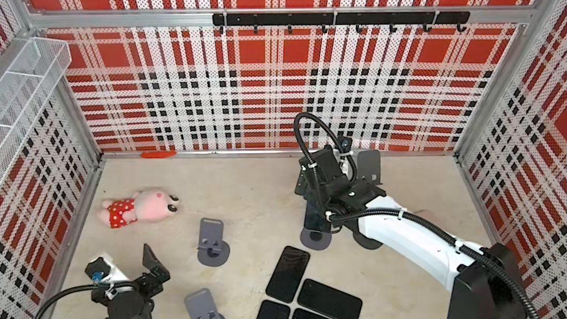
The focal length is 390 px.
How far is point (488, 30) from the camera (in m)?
0.96
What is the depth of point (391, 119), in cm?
120.4
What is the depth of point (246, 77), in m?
1.08
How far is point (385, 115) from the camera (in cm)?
119.2
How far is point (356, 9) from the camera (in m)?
0.92
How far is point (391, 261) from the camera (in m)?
1.00
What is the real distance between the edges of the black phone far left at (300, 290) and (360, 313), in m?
0.15
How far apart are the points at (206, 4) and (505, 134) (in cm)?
86.3
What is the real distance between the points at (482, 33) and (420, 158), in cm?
40.4
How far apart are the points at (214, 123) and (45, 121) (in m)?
0.46
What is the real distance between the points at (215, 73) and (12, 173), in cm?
55.3
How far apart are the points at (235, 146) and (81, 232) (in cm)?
53.6
